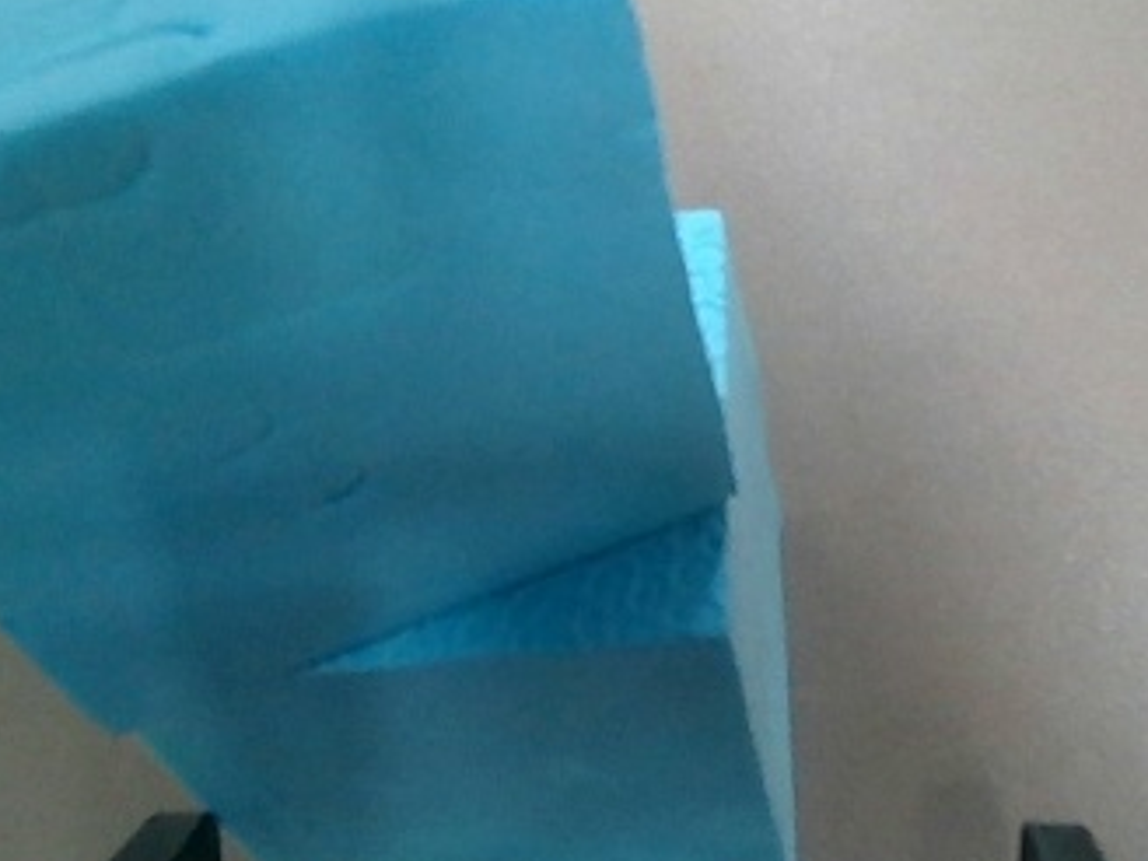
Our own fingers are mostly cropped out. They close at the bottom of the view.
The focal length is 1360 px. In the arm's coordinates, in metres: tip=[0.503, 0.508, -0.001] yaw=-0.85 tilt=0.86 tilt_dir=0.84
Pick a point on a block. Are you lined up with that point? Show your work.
Block: pixel (166, 180)
Spot straight below the gripper: (633, 851)
Offset right in the picture ≈ -0.010 m
Offset up in the picture ≈ 0.005 m
Picture right, in the arm's axes = (cos(yaw), sin(yaw)) = (cos(-0.85), sin(-0.85)) = (0.660, -0.751)
Picture up, in the arm's axes = (-sin(yaw), cos(yaw)) = (0.751, 0.660)
Move = offset right × picture right + offset up × picture up = -0.010 × (0.660, -0.751) + 0.005 × (0.751, 0.660) = (-0.003, 0.011) m
New position = tip + move = (0.503, 0.508) + (-0.003, 0.011) = (0.500, 0.519) m
Length of the move = √((-0.003)² + 0.011²) = 0.011 m
Lined up (within 0.02 m)? 0.011 < 0.02, so yes
